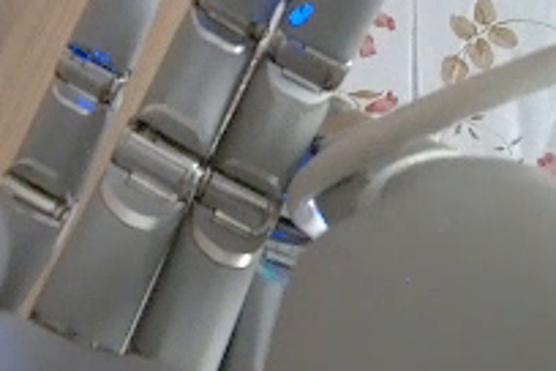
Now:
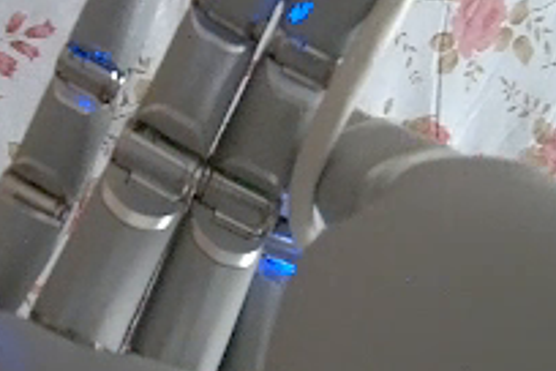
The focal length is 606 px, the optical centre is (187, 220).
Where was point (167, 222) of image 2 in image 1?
moved
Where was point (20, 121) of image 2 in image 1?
out of view
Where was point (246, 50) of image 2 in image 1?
moved
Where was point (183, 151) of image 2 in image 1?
moved
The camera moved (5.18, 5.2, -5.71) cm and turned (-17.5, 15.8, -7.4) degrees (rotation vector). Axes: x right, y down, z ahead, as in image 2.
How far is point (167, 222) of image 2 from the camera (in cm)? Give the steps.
Match in image 1: it moved, so can't triangulate
Depth ≈ 11.4 cm
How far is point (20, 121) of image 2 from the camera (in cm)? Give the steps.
Match in image 1: out of view, so can't triangulate
Depth ≈ 53.3 cm
